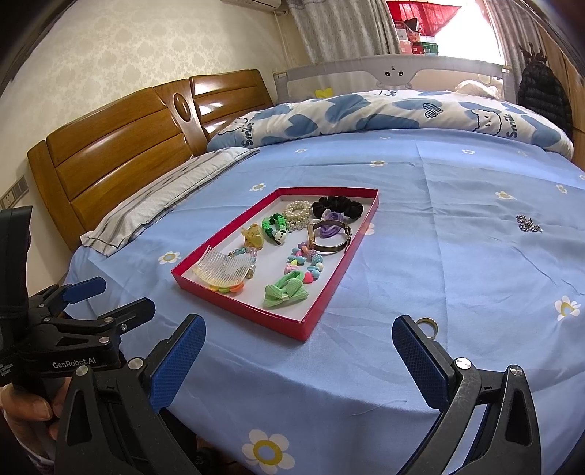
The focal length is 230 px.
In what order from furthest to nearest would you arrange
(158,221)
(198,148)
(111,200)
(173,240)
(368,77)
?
(368,77) > (198,148) > (111,200) > (158,221) > (173,240)

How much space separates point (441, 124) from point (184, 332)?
103.3 cm

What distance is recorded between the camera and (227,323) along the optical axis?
22.3 cm

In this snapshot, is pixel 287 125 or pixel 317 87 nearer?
pixel 287 125

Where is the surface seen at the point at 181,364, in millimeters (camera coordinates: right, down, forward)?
(-50, 49, 78)

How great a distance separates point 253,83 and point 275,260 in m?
1.78

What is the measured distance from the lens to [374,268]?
0.25 meters

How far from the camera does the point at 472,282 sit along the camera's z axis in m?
0.19

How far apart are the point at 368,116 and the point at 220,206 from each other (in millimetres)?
734

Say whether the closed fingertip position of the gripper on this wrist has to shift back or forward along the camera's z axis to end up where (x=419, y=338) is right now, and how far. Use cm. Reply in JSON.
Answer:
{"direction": "back", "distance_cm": 4.8}

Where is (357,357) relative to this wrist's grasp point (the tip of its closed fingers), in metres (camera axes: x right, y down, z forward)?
(0.048, 0.051, 0.036)

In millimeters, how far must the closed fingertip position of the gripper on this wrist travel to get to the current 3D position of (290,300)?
100

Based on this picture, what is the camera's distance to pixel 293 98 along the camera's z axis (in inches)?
62.50

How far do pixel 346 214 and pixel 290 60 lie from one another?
2.53 m

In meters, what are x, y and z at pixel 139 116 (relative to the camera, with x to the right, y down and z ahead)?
(-0.792, -0.675, 0.766)

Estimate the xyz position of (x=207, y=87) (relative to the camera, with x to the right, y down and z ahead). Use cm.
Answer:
(-58.2, -105.9, 108.8)

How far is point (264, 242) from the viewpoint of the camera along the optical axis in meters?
0.35

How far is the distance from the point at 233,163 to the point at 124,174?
542 millimetres

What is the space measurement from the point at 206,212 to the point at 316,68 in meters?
1.61

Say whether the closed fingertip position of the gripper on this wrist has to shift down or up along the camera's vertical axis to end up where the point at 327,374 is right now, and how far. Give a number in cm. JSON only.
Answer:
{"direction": "down", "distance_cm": 6.0}

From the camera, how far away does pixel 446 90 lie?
1160mm

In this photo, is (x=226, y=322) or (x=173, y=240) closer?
(x=226, y=322)

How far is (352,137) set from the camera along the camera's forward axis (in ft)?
2.67

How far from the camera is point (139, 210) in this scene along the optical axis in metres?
0.56

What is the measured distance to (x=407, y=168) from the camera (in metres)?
0.47

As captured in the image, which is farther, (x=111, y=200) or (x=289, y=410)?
(x=111, y=200)

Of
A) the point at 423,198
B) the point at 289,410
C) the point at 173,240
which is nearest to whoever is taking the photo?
the point at 289,410
